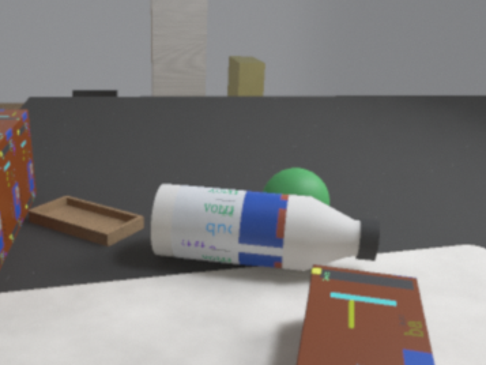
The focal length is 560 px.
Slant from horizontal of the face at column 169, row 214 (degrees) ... 58
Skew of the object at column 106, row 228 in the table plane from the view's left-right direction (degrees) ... 28
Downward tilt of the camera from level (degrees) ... 18
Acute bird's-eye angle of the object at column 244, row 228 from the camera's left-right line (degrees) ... 8
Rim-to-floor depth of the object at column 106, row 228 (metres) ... 0.008
